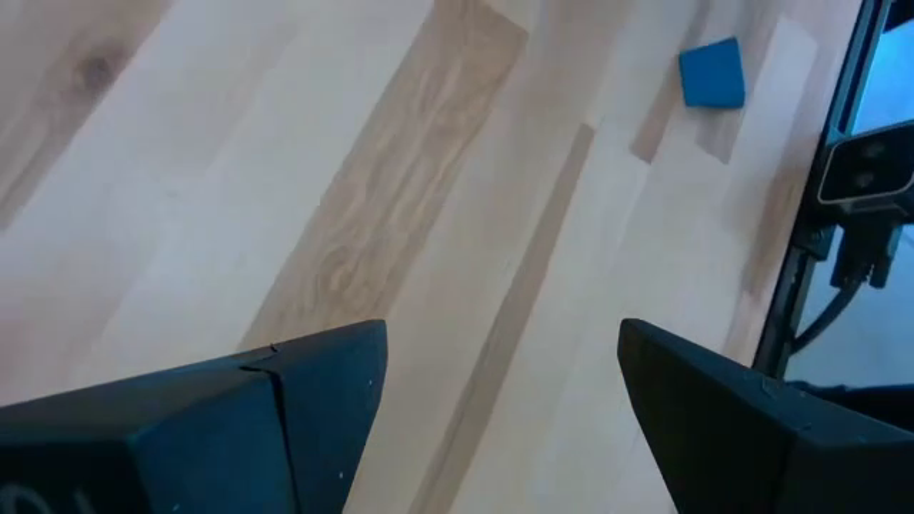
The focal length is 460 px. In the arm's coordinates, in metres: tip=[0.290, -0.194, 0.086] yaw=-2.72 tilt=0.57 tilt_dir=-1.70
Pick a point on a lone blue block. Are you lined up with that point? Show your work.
Lone blue block: at (713, 74)
Spot straight below the gripper: (416, 332)
Gap right in the image ≈ 0.160 m
Gap up in the image ≈ 0.137 m
Image right, in the arm's axes = (cos(yaw), sin(yaw)) = (cos(-2.72), sin(-2.72)) = (-0.912, -0.409)
Image up, in the arm's axes = (-sin(yaw), cos(yaw)) = (0.409, -0.912)
Move = gap right × image right + gap up × image up = 0.160 × (-0.912, -0.409) + 0.137 × (0.409, -0.912) = (-0.090, -0.190) m
New position = tip + move = (0.290, -0.194) + (-0.090, -0.190) = (0.200, -0.384) m
Length of the move = √((-0.090)² + (-0.190)²) = 0.210 m
Lined up (within 0.02 m)? 0.210 ≥ 0.02, so no
